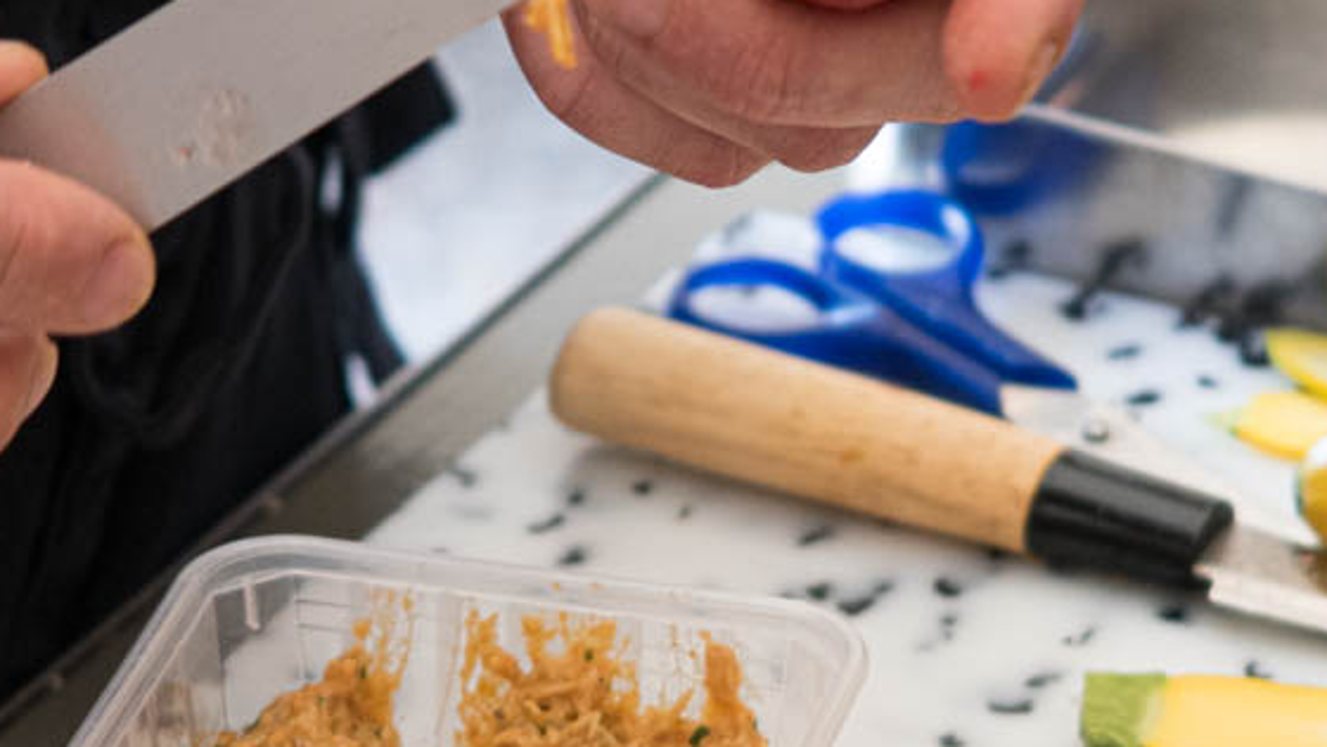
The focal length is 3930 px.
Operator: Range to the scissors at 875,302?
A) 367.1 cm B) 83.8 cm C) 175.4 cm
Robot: B)
